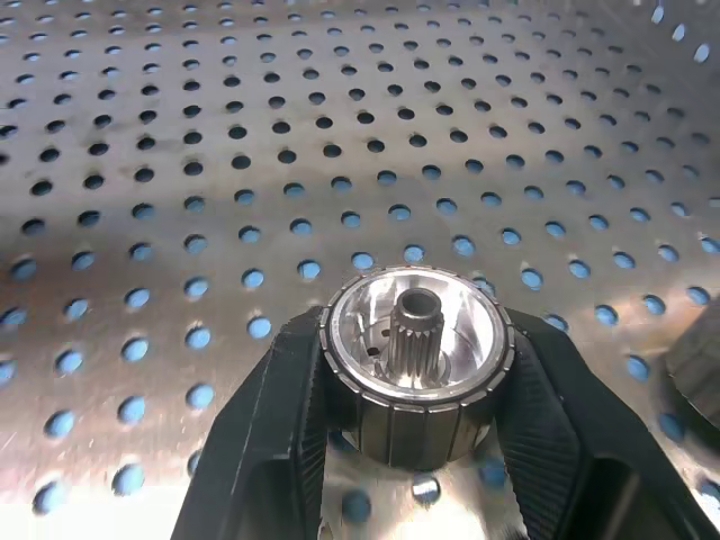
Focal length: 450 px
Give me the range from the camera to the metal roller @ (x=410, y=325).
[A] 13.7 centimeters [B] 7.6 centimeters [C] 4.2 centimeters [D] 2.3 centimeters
B

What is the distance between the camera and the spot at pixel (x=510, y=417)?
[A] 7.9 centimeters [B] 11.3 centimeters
A

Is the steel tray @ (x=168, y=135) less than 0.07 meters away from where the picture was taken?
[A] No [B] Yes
A

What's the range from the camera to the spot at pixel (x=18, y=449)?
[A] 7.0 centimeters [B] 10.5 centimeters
B

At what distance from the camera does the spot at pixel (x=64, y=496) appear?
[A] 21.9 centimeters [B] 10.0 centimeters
B

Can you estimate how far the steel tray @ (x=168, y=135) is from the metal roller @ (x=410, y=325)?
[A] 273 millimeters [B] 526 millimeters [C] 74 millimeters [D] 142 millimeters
D

